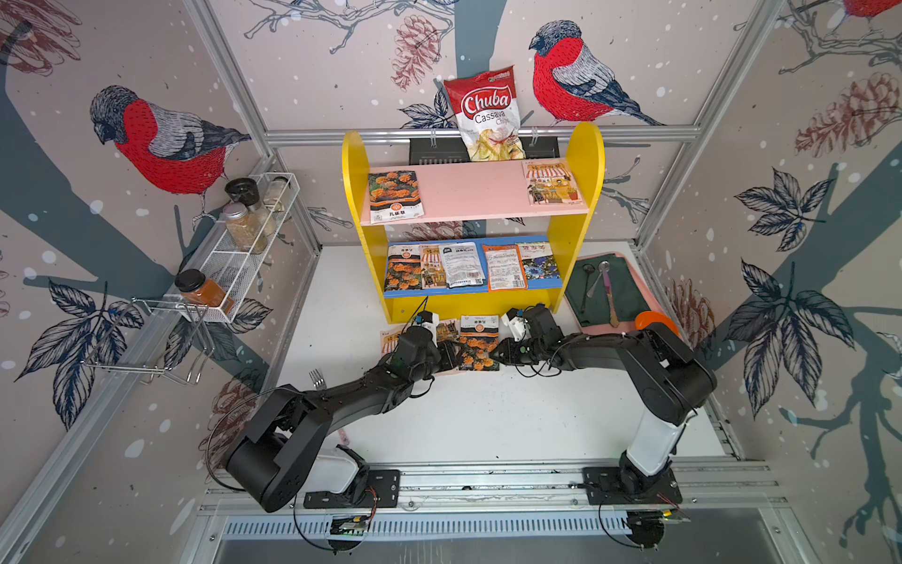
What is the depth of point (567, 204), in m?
0.745
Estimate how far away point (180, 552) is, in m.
0.689
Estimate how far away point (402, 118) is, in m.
0.944
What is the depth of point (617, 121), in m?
0.963
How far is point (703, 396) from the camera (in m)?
0.504
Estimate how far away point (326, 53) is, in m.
0.819
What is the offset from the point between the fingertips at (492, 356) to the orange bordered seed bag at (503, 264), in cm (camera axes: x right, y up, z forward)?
3.7, 25.4, 4.0
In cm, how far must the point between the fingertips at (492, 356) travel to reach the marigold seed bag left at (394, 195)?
49.9
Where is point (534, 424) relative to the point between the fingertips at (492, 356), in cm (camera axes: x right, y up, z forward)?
9.7, -14.3, -9.8
